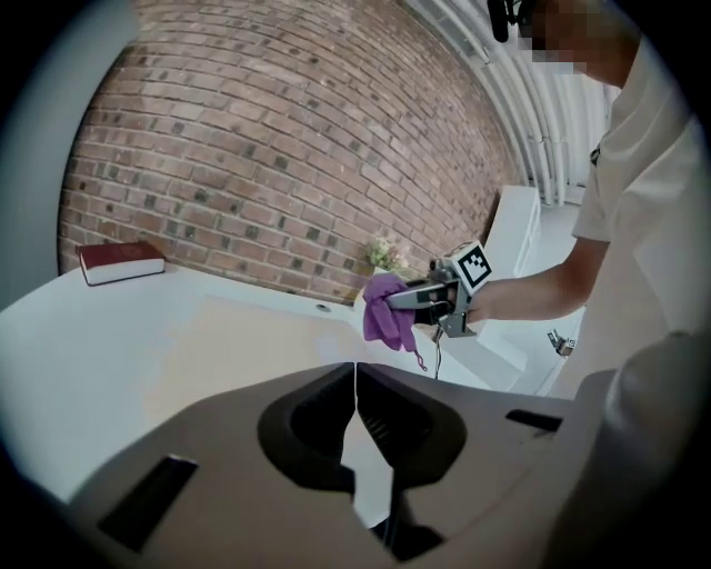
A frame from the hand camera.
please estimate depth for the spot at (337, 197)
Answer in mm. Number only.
571
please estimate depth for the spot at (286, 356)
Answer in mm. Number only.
236
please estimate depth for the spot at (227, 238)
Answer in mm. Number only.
453
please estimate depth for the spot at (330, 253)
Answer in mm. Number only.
641
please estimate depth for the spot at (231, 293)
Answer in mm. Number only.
426
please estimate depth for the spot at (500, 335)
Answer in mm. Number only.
1429
